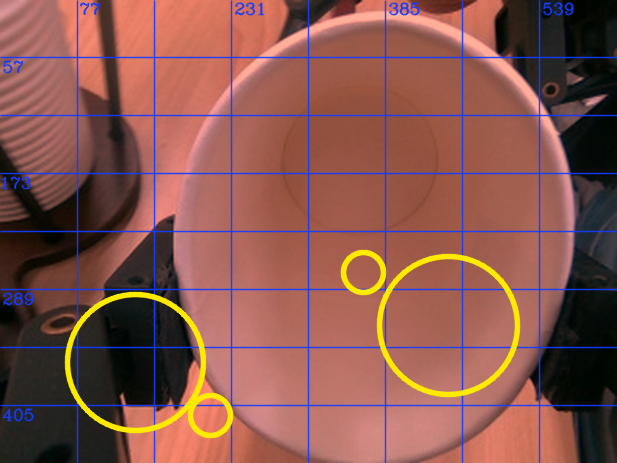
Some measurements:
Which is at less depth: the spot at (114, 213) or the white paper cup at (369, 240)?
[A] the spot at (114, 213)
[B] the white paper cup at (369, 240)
[B]
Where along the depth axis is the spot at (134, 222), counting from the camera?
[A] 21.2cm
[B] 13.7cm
[A]
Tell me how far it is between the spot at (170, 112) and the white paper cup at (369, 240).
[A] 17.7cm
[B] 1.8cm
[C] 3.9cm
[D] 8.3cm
[A]
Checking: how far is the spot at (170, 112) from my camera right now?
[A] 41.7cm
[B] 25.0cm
[B]
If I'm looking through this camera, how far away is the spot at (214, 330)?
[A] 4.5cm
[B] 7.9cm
[B]
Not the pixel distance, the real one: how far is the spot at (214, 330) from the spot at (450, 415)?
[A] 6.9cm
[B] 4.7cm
[B]
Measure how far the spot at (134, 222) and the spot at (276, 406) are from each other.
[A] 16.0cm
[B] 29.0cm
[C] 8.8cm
[A]
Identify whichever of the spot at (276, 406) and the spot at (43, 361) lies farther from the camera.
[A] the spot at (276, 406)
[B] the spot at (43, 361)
[A]
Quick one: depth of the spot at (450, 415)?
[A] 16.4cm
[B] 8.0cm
[B]
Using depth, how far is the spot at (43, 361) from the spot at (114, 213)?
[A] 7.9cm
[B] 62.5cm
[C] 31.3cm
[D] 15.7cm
[D]
